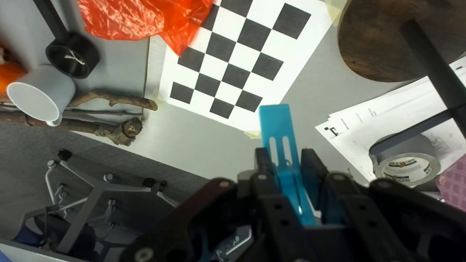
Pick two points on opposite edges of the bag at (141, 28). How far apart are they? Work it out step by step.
Actual span ≈ 18.3 cm
Edge pixels: (85, 28), (198, 28)
Span in the image = 198 - 85 = 113 px
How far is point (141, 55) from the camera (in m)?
0.46
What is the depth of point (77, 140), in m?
2.03
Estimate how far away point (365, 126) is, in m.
0.48
